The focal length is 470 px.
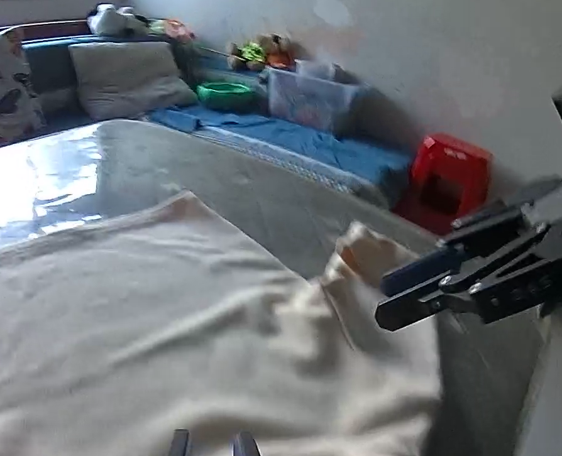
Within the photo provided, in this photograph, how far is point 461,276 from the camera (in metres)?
0.24

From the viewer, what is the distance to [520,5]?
1702 mm

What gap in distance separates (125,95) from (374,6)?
1276mm

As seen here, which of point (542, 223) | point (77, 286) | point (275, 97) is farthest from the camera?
point (275, 97)

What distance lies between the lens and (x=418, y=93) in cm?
210.4

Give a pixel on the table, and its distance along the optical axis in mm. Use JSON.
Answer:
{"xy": [272, 193], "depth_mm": 544}

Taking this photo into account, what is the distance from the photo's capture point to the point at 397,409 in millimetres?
254

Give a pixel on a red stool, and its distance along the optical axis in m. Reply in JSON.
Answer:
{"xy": [448, 181], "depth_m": 1.843}

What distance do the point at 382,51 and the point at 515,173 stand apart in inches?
32.79

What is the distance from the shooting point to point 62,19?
2.59 m

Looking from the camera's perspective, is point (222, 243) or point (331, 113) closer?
point (222, 243)

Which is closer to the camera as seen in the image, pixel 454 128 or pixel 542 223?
pixel 542 223

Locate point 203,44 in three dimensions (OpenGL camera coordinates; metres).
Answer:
(-0.433, 1.154, -2.707)

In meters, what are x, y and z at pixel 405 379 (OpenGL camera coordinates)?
(0.083, -0.094, -0.283)

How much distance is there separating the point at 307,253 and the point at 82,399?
251 millimetres

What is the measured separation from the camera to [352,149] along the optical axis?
77.59 inches

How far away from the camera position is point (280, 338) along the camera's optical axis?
11.90 inches

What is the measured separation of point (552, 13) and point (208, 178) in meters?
1.92

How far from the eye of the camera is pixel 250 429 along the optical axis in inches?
9.03

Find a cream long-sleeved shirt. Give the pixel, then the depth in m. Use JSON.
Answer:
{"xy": [134, 325], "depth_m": 0.288}
